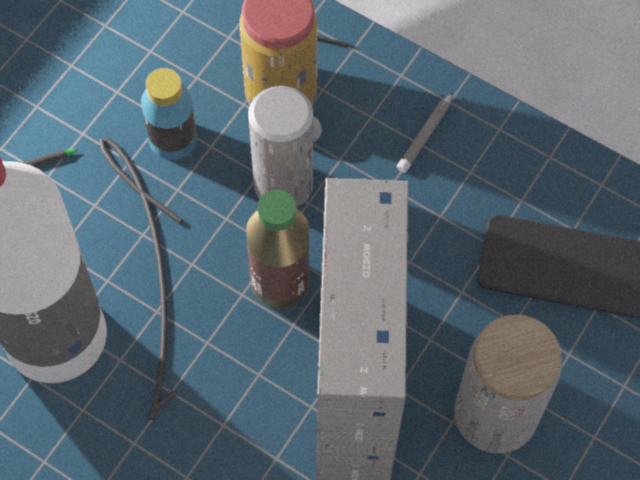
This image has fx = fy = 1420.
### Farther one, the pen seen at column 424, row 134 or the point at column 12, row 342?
That's the pen seen at column 424, row 134.

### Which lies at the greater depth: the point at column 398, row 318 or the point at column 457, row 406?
the point at column 457, row 406

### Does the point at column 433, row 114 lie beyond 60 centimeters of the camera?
yes

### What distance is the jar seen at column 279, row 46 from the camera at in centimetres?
I'd estimate 120.1 centimeters.

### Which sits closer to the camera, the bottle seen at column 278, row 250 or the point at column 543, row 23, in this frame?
I'd say the bottle seen at column 278, row 250.

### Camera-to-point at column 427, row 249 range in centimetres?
126.0 centimeters.

